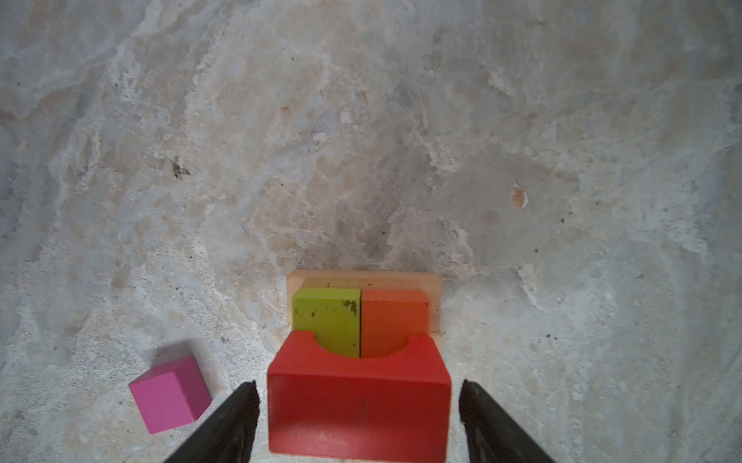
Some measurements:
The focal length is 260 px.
[request] If the magenta cube at pixel [170, 394] were moved to the opposite side of the gripper, would it then be to the right of the gripper from the camera's view?
[reply] yes
[request] If a printed copy of the photo were rotated by 180 degrees once, where would the magenta cube at pixel [170, 394] be, left or right?
[reply] right
[request] Suppose you tipped the photo onto its side so its top edge faced right. Which of the red arch or the green block at pixel [327, 320] would sit nearer the right edge?
[reply] the green block
[request] Comparing closeness to the camera, which of these claims is a mistake: the red arch is nearer or the magenta cube at pixel [170, 394] is nearer?
[reply] the magenta cube is nearer
[request] Taking the top-left corner as the origin, which would have the maximum y pixel coordinate, the green block at pixel [327, 320] or the magenta cube at pixel [170, 394]?
[reply] the magenta cube
